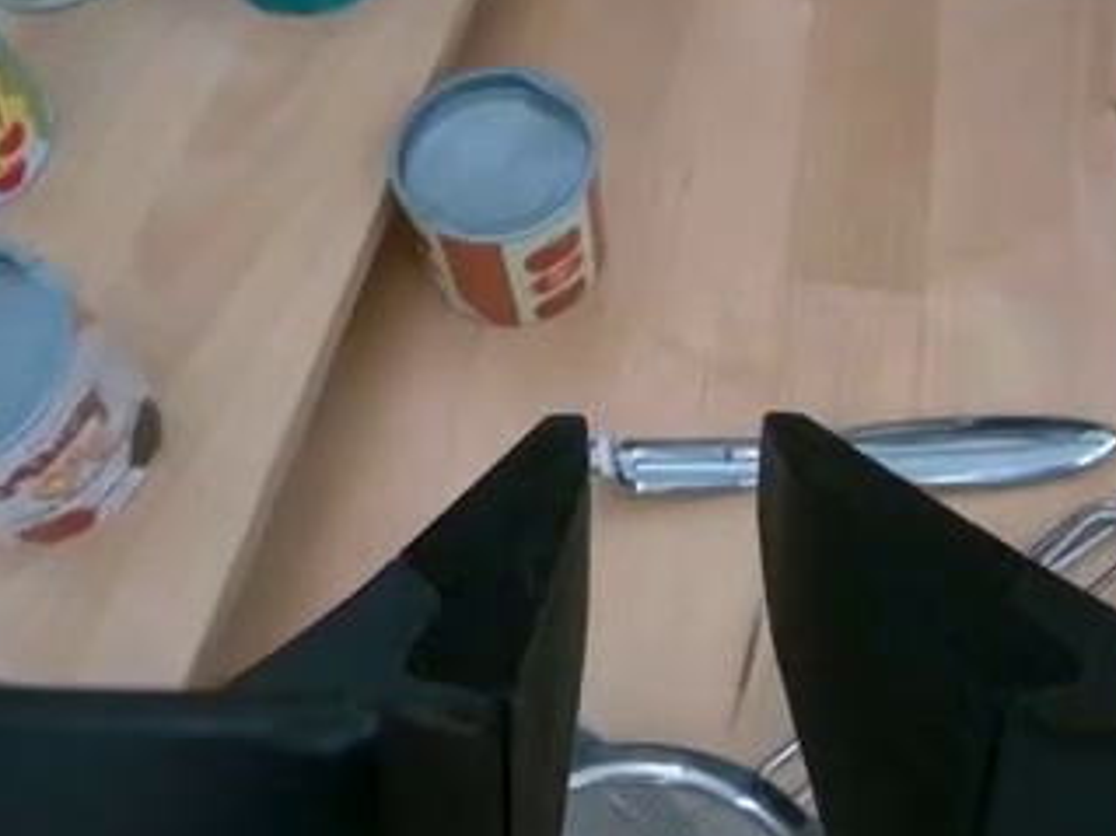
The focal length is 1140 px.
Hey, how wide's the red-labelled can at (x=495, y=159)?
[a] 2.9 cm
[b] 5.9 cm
[b]

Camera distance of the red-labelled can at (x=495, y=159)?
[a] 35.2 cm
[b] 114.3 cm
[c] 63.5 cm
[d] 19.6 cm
[a]

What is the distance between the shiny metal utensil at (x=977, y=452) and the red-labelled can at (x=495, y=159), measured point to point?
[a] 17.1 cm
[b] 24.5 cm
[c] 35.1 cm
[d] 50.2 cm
[a]

